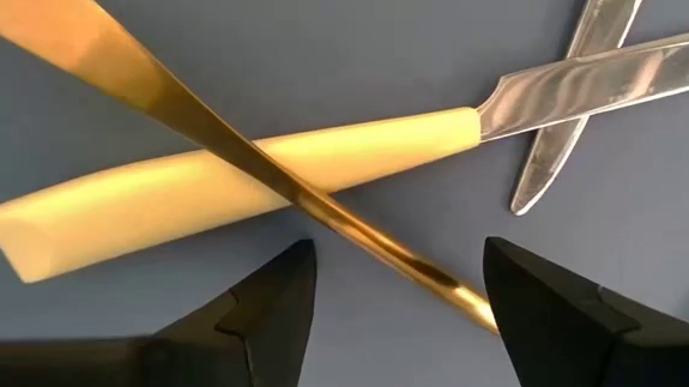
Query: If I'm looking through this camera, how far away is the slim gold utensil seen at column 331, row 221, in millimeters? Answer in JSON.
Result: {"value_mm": 96}
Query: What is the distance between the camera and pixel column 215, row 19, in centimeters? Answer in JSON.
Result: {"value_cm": 8.4}
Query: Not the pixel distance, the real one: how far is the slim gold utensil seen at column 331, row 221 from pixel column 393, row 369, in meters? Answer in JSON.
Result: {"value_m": 0.060}
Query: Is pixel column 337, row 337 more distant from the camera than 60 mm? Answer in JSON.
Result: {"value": true}
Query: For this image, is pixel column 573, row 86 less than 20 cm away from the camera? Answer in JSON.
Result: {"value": true}
